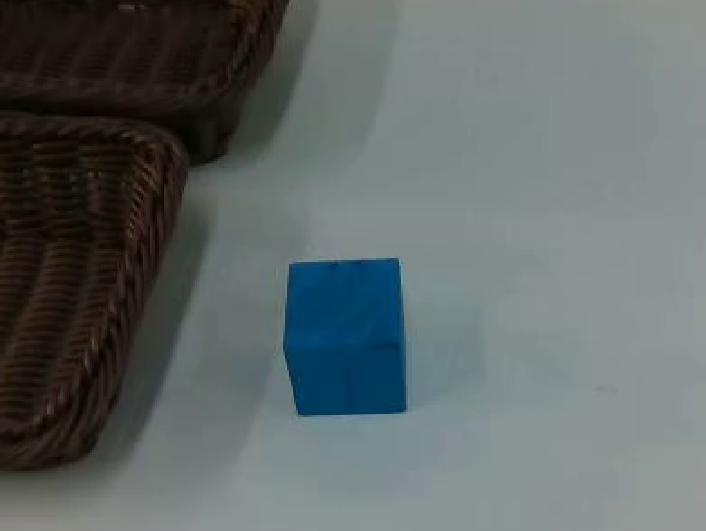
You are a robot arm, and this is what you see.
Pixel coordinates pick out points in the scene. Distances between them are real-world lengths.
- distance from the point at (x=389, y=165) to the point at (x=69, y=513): 25.1 cm
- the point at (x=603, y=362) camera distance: 49.2 cm
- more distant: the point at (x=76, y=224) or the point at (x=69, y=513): the point at (x=76, y=224)
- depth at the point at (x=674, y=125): 60.2 cm
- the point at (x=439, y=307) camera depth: 52.3 cm
